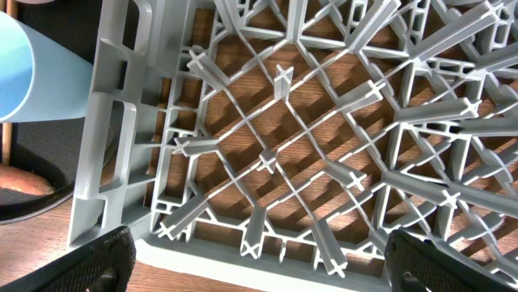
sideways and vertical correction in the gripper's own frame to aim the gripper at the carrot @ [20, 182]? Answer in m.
0.237 m to the left and 0.071 m down.

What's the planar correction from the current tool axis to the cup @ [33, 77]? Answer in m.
0.151 m to the left and 0.040 m up.

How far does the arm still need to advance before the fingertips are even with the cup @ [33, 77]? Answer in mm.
106 mm.

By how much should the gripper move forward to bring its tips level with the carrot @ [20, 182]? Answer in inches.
5.8 in.

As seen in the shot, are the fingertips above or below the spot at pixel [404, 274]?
Above.

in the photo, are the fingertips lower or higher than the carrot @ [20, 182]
Lower.

